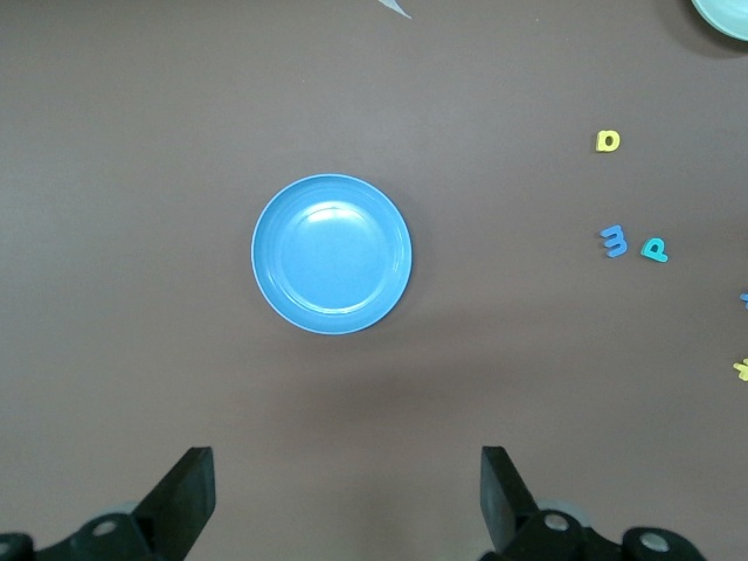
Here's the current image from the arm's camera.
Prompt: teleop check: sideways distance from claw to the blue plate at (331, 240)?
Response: Left: 0.049 m

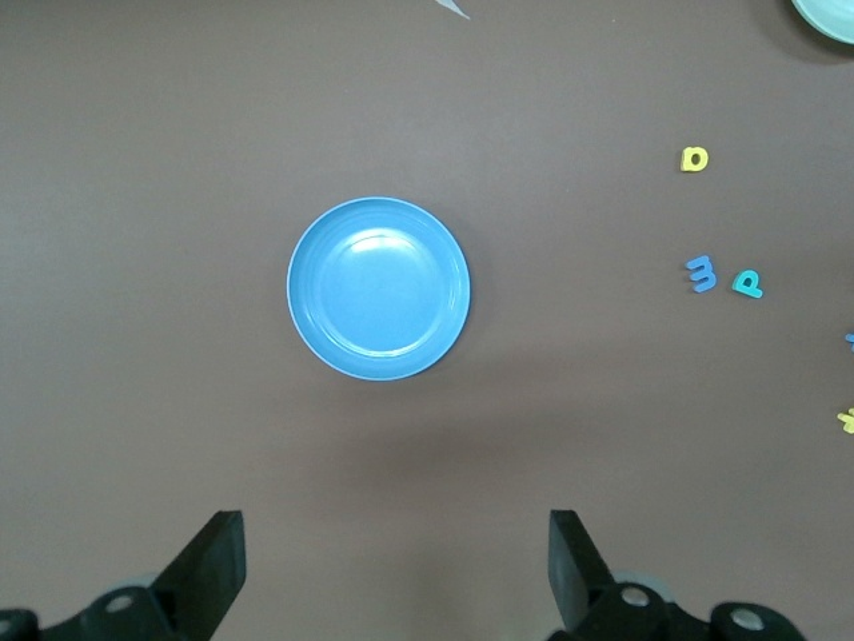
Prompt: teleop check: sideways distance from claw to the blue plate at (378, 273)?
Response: Left: 0.049 m

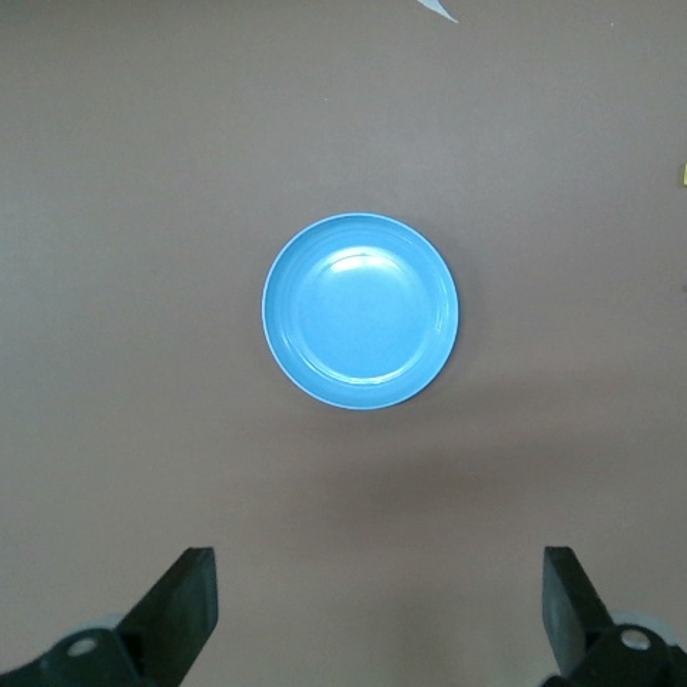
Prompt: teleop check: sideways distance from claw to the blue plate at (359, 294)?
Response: Left: 0.049 m

